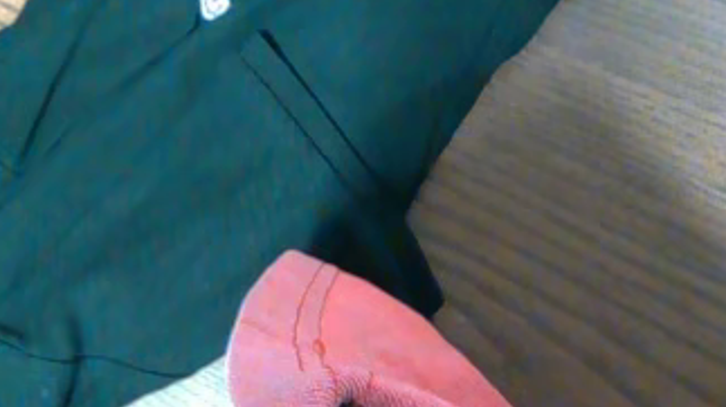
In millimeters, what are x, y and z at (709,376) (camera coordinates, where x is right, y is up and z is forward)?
(143, -71, 312)

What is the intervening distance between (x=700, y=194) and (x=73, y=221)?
0.276 m

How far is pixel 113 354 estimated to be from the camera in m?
0.306

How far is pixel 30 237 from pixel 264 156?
10.9 cm

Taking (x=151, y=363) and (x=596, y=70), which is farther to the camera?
(x=596, y=70)

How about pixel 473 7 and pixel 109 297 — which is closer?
pixel 109 297

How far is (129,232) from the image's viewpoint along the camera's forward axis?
1.032 ft

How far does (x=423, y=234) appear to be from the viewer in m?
0.328

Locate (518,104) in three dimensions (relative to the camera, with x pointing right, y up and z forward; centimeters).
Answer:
(7.1, 4.6, 34.0)

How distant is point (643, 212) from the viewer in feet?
1.074

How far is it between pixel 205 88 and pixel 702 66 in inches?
8.94

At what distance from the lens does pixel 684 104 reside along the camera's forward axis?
337mm

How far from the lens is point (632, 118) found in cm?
33.7

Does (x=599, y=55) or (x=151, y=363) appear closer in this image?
(x=151, y=363)

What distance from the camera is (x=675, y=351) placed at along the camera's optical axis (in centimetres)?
31.4

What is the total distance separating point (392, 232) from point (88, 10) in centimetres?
17.9

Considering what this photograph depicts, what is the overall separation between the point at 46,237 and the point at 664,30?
0.297 meters

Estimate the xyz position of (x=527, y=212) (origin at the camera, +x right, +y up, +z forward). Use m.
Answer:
(0.072, -0.004, 0.329)

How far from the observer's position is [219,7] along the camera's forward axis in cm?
33.4

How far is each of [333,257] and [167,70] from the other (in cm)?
11.5

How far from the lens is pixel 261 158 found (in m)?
0.320
